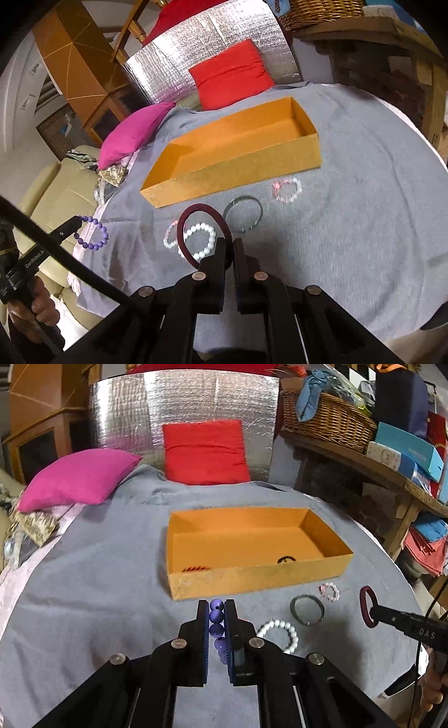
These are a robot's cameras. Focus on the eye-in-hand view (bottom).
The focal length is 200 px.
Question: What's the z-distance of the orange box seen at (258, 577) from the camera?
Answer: Close to 31.5 cm.

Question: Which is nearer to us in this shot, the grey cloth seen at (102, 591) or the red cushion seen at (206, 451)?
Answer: the grey cloth

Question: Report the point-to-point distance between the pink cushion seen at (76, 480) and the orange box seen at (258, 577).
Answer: I get 53.1 cm.

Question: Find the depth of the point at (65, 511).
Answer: Close to 49.8 cm.

